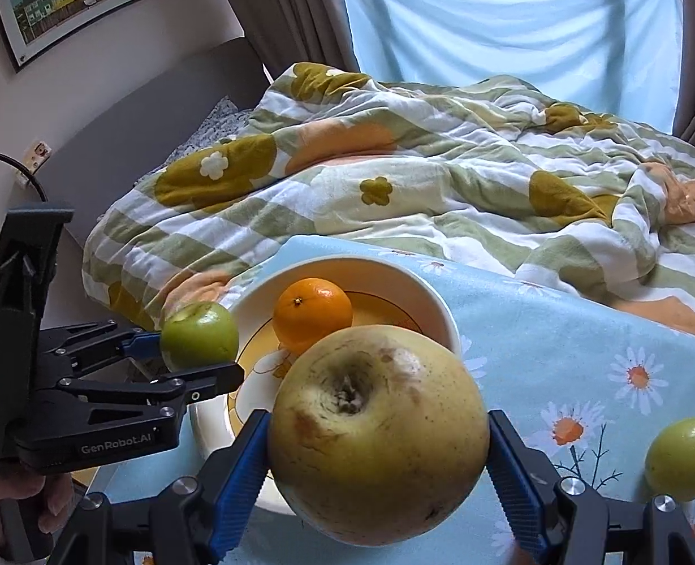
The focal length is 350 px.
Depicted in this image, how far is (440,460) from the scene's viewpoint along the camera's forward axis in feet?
0.238

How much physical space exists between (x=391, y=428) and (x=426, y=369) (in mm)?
19

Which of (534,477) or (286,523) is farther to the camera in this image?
(286,523)

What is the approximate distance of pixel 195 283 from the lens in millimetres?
707

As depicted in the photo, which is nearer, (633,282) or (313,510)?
(313,510)

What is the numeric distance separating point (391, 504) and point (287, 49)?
159.0 cm

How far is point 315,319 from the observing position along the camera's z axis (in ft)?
0.769

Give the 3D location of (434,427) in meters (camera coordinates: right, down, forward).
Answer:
(0.020, 0.034, 0.075)

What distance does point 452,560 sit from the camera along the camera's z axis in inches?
5.83

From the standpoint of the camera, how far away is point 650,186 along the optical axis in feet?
1.533

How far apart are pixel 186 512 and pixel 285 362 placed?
0.692 ft

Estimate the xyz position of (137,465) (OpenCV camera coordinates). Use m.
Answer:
(-0.199, 0.158, 0.244)

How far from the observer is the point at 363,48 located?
127.0cm

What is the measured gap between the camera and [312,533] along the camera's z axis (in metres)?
0.182

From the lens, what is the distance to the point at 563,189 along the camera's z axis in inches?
20.97

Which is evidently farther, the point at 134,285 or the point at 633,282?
the point at 134,285

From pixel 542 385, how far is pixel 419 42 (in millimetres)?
1452
